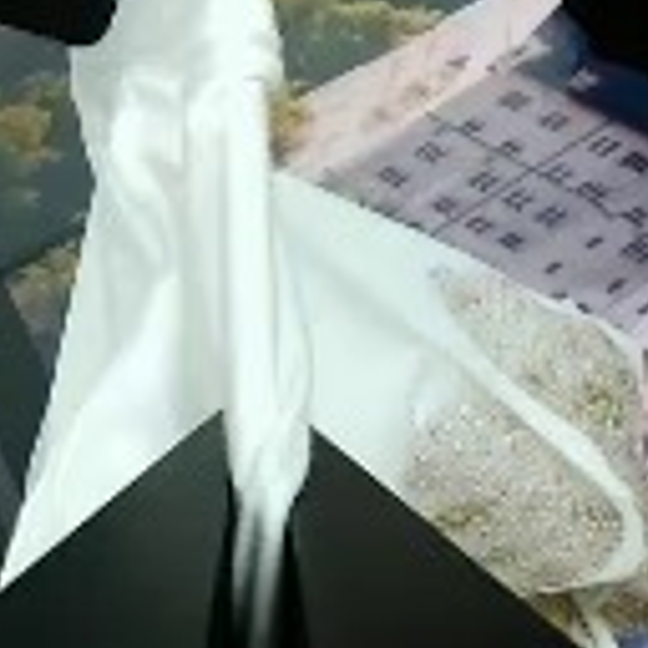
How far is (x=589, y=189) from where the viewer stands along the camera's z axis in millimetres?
582

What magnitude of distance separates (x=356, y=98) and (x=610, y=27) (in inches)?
5.51

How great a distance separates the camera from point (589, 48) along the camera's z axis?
0.644 meters

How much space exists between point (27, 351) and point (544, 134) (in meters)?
0.292

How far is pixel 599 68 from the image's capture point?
63.5 centimetres

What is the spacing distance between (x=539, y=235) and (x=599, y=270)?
0.036 metres

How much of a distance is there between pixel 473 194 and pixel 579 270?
0.240 ft

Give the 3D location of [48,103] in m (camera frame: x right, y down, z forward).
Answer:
(-0.172, -0.138, 0.713)

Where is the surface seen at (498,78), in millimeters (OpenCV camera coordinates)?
(96, -136, 645)

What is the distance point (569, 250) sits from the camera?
1.842 ft

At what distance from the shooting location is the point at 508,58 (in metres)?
0.654

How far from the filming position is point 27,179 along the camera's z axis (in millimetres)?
674

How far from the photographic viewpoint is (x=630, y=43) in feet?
2.015

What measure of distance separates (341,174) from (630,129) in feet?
0.489

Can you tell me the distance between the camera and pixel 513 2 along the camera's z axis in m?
0.683

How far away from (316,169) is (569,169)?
132 millimetres

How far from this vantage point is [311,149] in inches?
25.13

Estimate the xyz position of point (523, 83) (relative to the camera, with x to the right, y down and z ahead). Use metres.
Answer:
(0.109, -0.132, 0.643)
